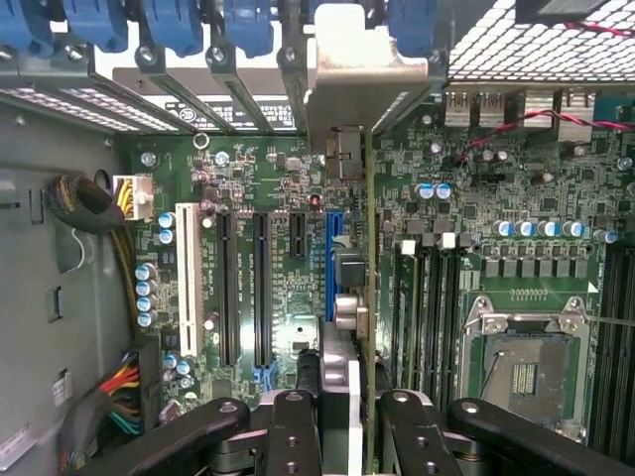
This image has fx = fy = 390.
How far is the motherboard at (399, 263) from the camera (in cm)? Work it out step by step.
Real span ≈ 27.3 cm
Edge pixels: (136, 245), (602, 278)
Span in pixels = √((602 - 136)² + (278 - 245)²) = 467 px
Depth = focal length × real span / span in pixels = 390 × 27.3 / 467 = 22.8 cm
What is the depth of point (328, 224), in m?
0.216
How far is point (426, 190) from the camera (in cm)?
21.3
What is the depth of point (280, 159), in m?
0.218
